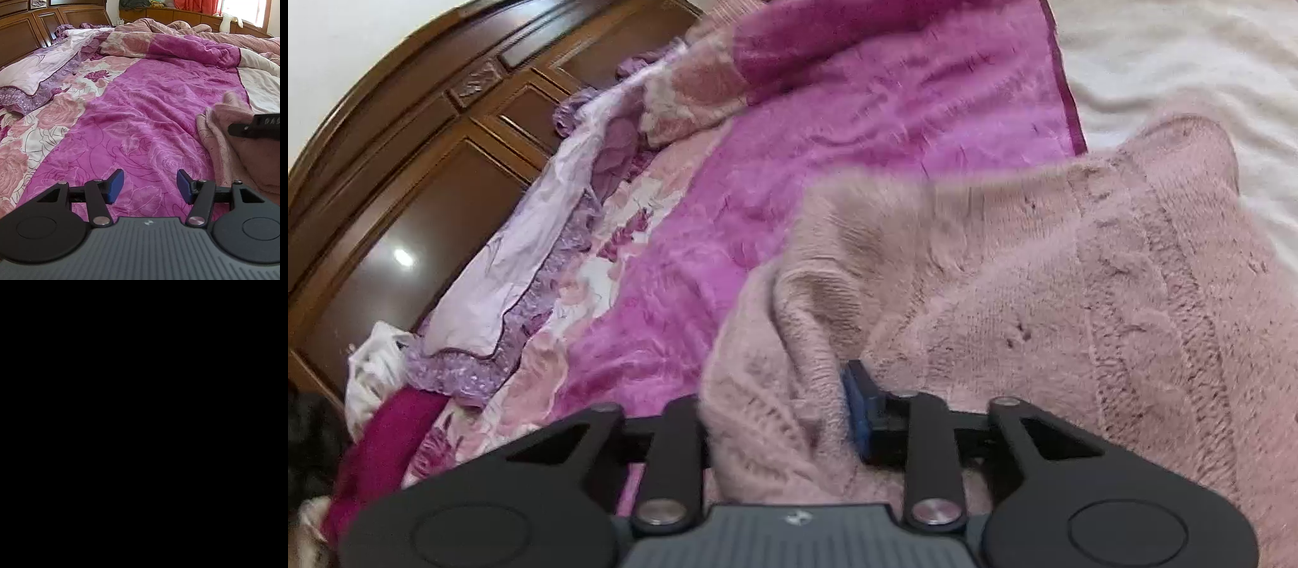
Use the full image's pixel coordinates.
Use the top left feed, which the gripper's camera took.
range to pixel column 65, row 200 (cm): 7.5
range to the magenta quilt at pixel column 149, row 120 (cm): 31.6
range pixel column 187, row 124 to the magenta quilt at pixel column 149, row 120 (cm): 7.4
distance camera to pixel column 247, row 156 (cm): 17.7
